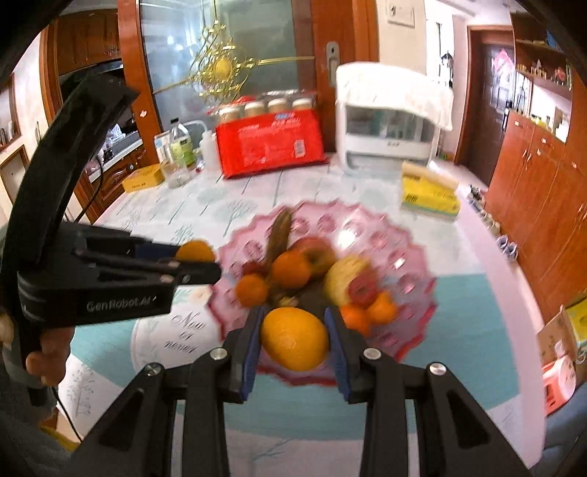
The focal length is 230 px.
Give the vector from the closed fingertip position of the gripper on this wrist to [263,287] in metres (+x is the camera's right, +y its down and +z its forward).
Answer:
(-0.036, 0.004, 0.122)

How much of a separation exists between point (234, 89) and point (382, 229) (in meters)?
0.652

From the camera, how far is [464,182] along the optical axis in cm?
201.6

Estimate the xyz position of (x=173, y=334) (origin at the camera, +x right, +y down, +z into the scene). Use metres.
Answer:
(-0.175, 0.119, 0.276)

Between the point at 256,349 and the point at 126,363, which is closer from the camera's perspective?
the point at 256,349

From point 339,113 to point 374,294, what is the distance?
1.479 feet

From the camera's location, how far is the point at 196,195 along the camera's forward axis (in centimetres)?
54.9

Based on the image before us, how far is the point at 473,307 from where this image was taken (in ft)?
0.859

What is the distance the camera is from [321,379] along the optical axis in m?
0.170

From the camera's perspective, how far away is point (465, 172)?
221.7 centimetres

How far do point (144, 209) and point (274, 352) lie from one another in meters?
0.635

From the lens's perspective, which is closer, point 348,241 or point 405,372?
point 405,372

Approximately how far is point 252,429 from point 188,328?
0.167 m

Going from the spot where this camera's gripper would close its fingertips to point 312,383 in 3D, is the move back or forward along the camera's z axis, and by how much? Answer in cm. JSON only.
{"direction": "forward", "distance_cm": 3.9}

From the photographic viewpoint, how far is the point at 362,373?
7.2 cm

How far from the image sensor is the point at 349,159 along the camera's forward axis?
0.527m

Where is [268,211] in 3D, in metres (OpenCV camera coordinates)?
(-0.055, -0.085, 0.464)

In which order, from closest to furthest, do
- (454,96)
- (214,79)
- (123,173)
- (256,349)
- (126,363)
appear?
1. (256,349)
2. (126,363)
3. (214,79)
4. (123,173)
5. (454,96)

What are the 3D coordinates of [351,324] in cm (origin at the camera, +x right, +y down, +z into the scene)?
(5.9, 7.5, 21.8)

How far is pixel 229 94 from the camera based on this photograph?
0.587m

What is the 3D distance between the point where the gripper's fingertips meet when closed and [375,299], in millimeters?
126

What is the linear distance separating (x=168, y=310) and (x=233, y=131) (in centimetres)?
55.0

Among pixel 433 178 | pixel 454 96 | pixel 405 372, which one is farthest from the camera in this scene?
pixel 454 96

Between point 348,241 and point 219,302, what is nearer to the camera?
point 219,302

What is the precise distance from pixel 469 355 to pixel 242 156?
639mm

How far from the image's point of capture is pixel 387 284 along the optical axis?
0.283 metres

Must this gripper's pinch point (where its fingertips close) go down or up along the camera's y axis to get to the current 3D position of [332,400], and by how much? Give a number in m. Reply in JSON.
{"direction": "down", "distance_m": 0.130}
